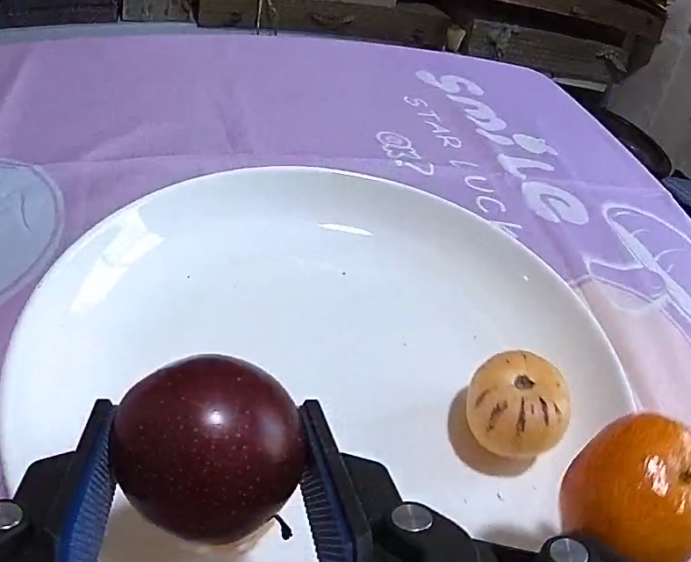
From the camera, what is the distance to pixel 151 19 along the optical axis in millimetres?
1081

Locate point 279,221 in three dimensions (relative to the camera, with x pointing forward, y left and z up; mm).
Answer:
(278, 34, 31)

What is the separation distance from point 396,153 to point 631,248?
206 millimetres

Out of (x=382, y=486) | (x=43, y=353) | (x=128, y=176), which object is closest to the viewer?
(x=382, y=486)

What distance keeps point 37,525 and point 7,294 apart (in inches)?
7.87

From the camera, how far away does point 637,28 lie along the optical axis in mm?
1286

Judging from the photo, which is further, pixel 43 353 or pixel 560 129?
pixel 560 129

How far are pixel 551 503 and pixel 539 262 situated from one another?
123 mm

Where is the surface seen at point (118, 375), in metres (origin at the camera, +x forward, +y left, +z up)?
(0.200, 0.089, -0.039)

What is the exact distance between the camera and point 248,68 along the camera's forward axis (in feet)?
1.497

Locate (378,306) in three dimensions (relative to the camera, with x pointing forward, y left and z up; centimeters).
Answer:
(26.8, -1.7, -1.2)

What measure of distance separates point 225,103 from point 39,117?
146 millimetres

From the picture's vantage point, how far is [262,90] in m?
0.428

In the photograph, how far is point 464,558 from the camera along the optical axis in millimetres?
72

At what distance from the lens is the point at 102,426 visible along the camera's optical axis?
9.7 centimetres

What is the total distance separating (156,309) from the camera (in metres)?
0.229

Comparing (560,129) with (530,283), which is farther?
(560,129)

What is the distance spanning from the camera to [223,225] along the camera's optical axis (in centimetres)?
26.4

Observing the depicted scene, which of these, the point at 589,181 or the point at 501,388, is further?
the point at 589,181

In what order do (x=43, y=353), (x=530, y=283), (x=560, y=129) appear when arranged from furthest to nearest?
1. (x=560, y=129)
2. (x=530, y=283)
3. (x=43, y=353)

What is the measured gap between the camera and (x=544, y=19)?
1.263 m

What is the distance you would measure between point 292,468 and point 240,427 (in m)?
0.015

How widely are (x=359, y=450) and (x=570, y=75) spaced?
1475 mm
